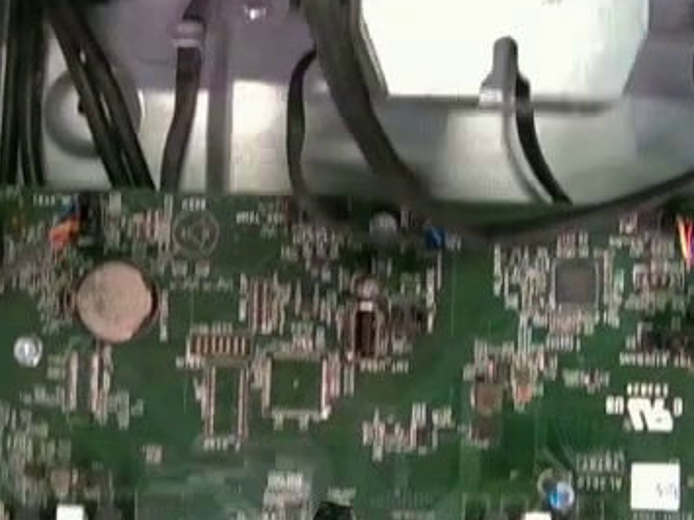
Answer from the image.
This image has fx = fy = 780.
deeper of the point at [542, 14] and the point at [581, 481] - The point at [581, 481]
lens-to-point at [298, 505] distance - 0.209 m
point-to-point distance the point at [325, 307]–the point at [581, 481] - 0.083 m
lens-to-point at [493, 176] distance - 0.229 m
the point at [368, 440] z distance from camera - 0.211 m
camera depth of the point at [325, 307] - 0.211 m
